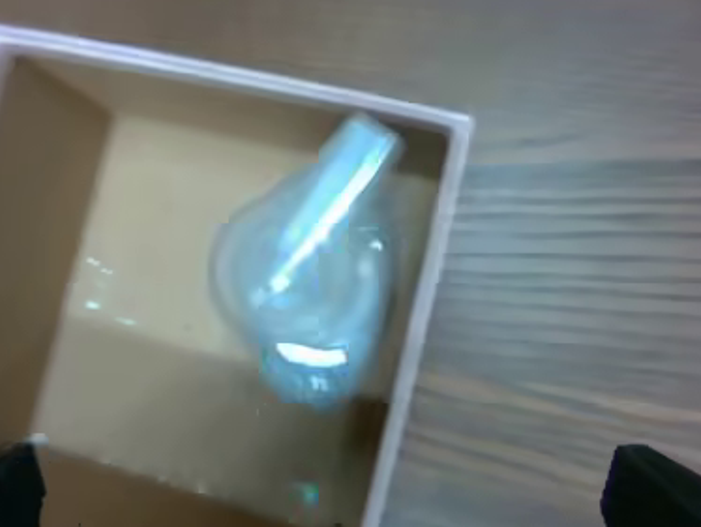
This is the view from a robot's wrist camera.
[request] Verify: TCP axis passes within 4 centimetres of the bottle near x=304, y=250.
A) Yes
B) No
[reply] A)
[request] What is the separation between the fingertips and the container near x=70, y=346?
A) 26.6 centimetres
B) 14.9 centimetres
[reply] A)
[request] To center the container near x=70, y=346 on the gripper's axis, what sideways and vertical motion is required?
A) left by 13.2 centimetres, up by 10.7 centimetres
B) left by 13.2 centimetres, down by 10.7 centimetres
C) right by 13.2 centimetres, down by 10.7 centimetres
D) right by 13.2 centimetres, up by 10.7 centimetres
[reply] B)
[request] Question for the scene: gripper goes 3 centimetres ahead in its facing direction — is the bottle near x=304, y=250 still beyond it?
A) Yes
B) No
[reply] A)
